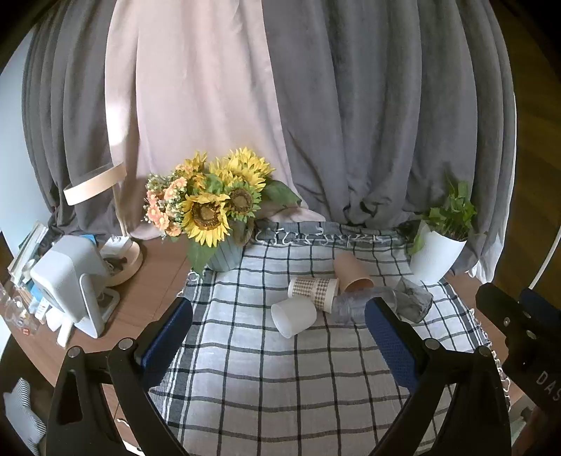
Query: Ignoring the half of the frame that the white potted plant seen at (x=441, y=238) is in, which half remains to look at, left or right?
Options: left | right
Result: left
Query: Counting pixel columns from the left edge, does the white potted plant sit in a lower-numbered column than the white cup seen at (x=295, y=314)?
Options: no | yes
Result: no
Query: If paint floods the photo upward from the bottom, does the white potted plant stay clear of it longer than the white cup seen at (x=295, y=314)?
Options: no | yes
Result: yes
